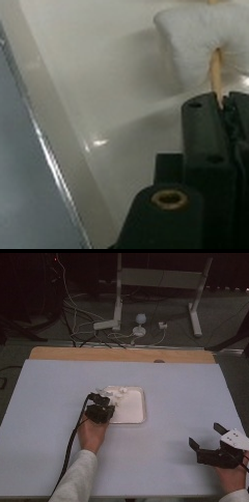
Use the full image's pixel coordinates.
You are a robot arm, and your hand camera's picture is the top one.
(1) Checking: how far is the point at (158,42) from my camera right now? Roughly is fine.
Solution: Its depth is about 0.13 m.
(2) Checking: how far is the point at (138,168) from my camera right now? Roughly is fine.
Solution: Its depth is about 0.12 m.
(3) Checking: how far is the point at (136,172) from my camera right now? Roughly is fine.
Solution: Its depth is about 0.11 m.
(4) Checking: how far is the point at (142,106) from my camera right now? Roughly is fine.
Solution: Its depth is about 0.12 m.
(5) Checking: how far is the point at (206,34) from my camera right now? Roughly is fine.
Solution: Its depth is about 0.09 m.
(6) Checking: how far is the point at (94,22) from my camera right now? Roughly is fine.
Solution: Its depth is about 0.13 m.
